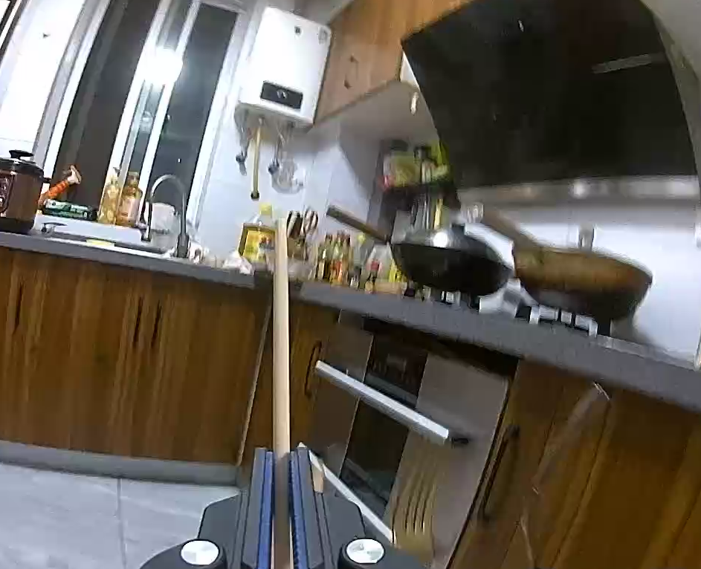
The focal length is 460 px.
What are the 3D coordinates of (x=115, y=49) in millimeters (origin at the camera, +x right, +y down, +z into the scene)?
(-1081, -1218, 1837)

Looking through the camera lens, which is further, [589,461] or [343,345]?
[343,345]

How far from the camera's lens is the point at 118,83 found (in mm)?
1865

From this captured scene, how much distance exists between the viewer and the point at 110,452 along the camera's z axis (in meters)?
1.319

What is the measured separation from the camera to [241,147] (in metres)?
2.034

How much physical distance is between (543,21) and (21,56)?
6.294 feet

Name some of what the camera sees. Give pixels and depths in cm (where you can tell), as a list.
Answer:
- long wooden chopstick [281,342]
- oven [402,417]: 75.0 cm

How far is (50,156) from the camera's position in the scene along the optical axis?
5.678 ft

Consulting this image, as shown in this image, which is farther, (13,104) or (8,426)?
(13,104)

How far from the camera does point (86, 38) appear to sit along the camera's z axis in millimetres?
1747

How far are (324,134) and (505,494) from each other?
1.863 m

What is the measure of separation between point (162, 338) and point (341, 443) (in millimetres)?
746

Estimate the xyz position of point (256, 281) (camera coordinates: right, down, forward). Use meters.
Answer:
(-0.311, -0.011, 1.501)

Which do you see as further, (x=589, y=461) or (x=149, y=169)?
(x=149, y=169)

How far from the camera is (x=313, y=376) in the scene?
117.7 centimetres

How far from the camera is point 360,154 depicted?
2.042 metres

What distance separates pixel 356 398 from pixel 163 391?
775mm

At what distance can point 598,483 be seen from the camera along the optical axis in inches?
18.00
